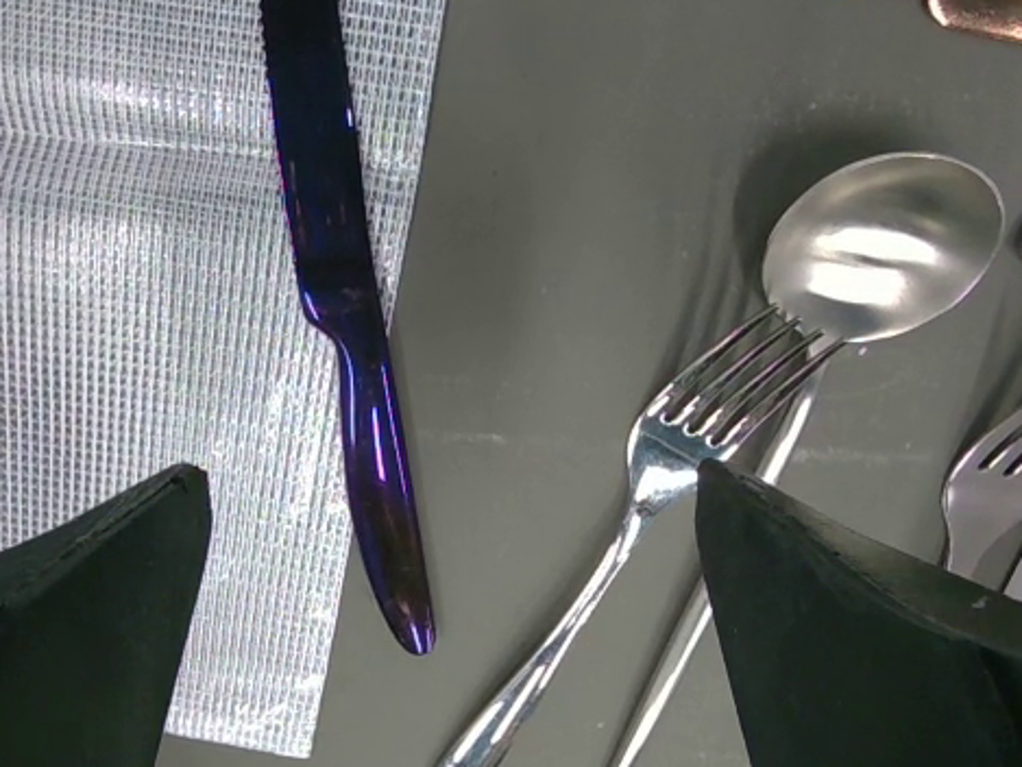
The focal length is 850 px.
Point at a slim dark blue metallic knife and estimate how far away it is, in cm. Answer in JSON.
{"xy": [308, 72], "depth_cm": 18.9}
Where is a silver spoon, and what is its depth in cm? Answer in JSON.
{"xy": [890, 240], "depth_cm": 18.2}
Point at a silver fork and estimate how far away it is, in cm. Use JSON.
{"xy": [744, 382], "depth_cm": 21.4}
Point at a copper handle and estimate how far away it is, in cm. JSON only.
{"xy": [966, 3], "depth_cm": 18.1}
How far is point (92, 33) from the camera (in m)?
0.190
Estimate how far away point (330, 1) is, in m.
0.184
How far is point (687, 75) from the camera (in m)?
0.190
